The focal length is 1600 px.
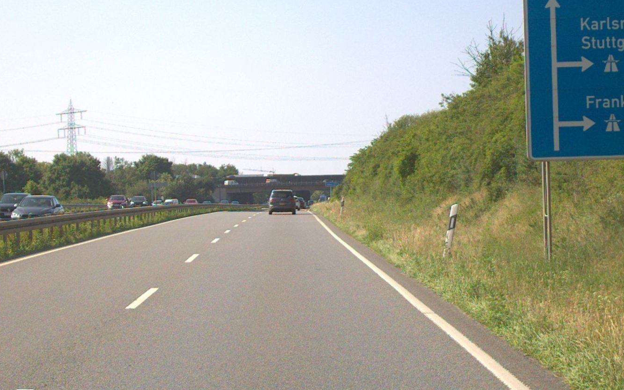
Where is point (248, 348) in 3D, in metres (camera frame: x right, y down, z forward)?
(-0.58, 1.41, 14.79)

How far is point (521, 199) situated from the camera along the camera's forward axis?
4512cm

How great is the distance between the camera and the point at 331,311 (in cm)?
1916

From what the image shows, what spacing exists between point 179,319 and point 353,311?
2.32 meters

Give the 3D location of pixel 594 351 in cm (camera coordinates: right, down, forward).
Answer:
(223, 122, 1259)

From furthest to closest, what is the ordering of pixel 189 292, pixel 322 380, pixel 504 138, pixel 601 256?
1. pixel 504 138
2. pixel 601 256
3. pixel 189 292
4. pixel 322 380

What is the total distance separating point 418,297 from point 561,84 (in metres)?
8.29

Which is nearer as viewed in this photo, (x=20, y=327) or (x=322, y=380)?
(x=322, y=380)

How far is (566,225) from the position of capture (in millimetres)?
32964

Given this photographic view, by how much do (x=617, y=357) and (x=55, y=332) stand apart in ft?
21.9

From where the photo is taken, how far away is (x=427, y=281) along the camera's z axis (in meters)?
25.4

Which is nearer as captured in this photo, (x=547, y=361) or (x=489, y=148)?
(x=547, y=361)

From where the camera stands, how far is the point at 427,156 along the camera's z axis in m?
76.9

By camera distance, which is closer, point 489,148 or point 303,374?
point 303,374

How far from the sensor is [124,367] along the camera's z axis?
13.2 metres

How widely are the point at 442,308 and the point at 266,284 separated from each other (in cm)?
562

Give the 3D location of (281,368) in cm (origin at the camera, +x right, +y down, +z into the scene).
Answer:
(-25, 143, 1319)

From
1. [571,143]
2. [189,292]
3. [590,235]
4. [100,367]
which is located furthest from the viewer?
[590,235]

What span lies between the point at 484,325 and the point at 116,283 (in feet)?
29.9

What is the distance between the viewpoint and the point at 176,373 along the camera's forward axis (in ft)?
42.1

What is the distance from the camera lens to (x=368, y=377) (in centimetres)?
1263

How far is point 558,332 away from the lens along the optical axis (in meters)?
14.1

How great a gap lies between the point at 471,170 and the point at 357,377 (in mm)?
46861
